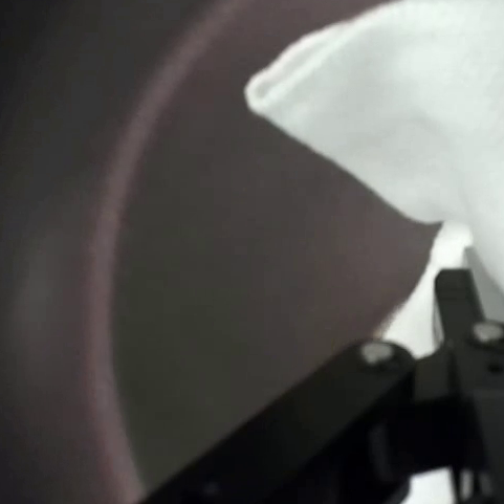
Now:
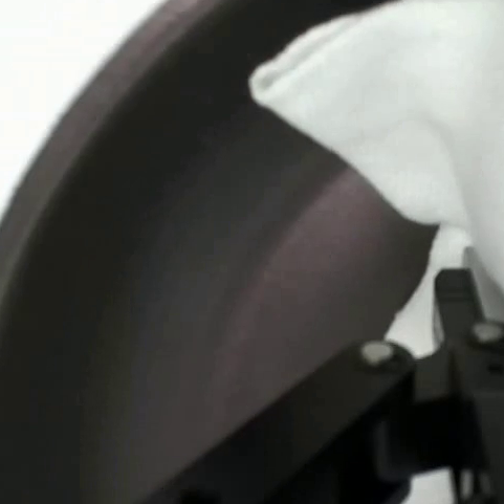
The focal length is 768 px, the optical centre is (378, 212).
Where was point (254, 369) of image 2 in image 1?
[203, 203]
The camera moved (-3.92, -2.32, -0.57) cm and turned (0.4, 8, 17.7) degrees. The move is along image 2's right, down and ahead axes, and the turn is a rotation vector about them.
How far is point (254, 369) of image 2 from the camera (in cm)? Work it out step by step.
Match in image 1: (203, 203)
Lens distortion: small
Corrected for the turn = (203, 203) rotated by (-0.4, -8, -17.7) degrees = (94, 281)
Parallax in x = 94 − 254 = -160 px
Pixels from centre = 94 − 378 = -284 px
Depth = (focal length × move right − pixels from centre × move ahead) / parallax = (768 × (-3.92) − (-284) × (-0.57)) / (-160) = (-3010.56 − 161.88) / (-160) = -3172.44 / (-160) = 19.8 cm
